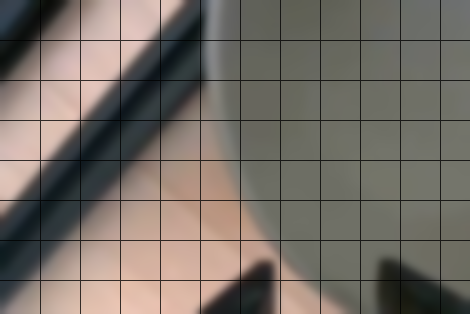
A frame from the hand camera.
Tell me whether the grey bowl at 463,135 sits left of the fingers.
no
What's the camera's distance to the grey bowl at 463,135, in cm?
15.6 cm or so.
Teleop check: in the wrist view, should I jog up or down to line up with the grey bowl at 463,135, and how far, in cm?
Nudge it 2.6 cm up.
